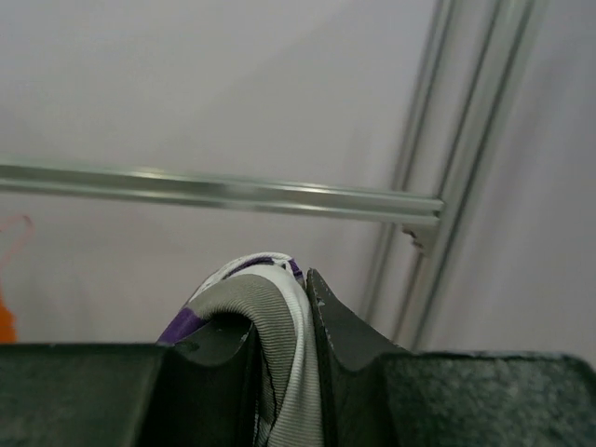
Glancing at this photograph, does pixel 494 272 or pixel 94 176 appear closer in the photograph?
pixel 94 176

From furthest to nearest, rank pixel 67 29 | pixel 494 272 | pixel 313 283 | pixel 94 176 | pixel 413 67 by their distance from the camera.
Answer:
pixel 413 67, pixel 67 29, pixel 494 272, pixel 94 176, pixel 313 283

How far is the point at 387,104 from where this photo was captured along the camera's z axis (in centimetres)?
68.7

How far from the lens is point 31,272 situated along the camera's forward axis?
0.73 m

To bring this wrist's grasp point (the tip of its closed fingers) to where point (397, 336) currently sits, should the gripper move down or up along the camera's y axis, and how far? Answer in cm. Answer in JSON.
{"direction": "down", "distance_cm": 12.8}

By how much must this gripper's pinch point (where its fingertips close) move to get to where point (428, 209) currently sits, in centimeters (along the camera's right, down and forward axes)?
(15.1, -3.9, 26.2)

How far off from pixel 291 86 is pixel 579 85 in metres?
0.43

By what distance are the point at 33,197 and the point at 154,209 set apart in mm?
216

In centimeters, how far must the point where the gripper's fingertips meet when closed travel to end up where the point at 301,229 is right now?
61.5

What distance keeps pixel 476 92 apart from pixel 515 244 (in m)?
0.18

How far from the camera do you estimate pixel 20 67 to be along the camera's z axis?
0.58 m

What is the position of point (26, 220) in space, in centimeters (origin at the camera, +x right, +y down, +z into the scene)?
(-51.4, -1.2, 68.3)

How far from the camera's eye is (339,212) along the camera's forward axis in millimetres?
396

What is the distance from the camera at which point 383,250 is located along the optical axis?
0.78 metres

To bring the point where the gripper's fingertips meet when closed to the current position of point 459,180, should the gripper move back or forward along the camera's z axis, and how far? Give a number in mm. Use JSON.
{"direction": "forward", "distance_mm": 251}

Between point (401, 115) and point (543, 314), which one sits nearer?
point (543, 314)

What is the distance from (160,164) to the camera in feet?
2.22

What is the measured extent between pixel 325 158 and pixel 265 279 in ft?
2.02

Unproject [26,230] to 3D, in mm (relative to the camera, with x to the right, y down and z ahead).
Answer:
(-521, 7, 692)

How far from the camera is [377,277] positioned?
80.1 cm

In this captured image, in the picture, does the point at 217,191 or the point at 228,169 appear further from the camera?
the point at 228,169

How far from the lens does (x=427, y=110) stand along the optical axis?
67.4 centimetres

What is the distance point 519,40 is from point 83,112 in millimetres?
647

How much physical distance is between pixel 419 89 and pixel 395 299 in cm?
40.5

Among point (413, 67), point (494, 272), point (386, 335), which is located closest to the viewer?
point (494, 272)

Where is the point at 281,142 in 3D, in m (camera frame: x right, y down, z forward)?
(-0.031, -0.158, 0.690)

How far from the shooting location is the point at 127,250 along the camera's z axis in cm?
73.2
